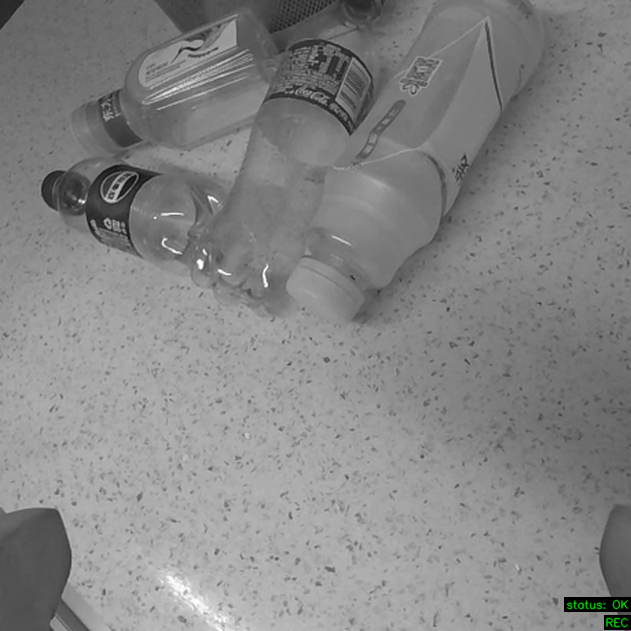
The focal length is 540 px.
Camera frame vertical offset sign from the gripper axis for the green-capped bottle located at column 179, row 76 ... up
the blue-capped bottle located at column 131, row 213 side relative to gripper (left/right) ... left
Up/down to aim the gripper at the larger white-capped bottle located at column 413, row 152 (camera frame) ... up
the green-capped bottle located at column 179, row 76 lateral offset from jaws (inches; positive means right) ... -4
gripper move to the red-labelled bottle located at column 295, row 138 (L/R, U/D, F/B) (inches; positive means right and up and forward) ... [-1, 1, 10]
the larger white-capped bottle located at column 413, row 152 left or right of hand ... right
